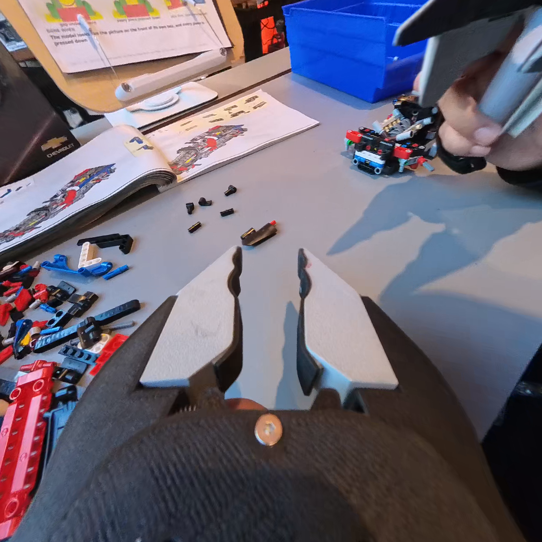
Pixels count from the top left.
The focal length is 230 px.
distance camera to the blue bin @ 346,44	37.1 centimetres.
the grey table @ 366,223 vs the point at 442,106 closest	The point at 442,106.
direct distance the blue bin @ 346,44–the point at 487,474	53.1 centimetres.
